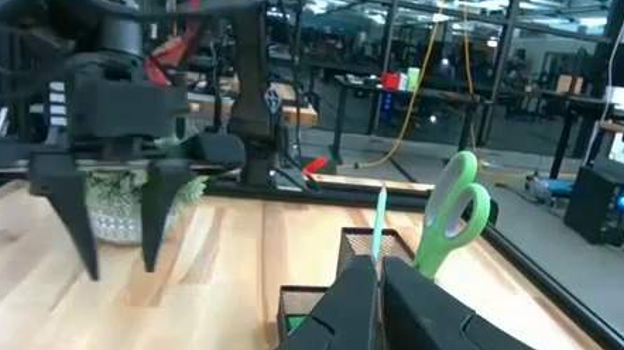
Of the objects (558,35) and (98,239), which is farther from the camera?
(558,35)

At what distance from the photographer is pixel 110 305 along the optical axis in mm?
429

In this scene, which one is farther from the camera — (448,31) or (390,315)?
(448,31)

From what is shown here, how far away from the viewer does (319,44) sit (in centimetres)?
426.0

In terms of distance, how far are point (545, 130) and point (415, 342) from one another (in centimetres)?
506.7

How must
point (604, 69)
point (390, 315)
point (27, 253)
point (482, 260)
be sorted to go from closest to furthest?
point (390, 315) → point (27, 253) → point (482, 260) → point (604, 69)

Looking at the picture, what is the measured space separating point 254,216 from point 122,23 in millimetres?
396

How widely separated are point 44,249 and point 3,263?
0.141ft

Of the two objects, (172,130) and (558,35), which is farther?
(558,35)

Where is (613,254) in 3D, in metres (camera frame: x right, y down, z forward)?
(2.069, 0.545, 2.967)

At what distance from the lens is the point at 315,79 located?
13.434 feet

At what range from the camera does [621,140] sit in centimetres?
344.7

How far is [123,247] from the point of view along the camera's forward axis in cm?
54.0

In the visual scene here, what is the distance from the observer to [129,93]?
28.1cm

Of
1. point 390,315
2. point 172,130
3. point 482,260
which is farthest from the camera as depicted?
point 482,260

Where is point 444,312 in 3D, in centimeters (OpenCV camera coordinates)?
(2.2, 2.3, 7.3)

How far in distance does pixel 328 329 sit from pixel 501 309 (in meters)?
0.50

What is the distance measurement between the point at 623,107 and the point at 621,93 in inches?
4.55

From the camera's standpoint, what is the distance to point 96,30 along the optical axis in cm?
31.5

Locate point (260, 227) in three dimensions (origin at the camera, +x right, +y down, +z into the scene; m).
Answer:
(-0.070, 0.074, 0.641)

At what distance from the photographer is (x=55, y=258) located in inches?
19.64

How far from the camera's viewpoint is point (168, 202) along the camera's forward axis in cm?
34.1

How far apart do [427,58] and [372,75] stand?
3.068 ft
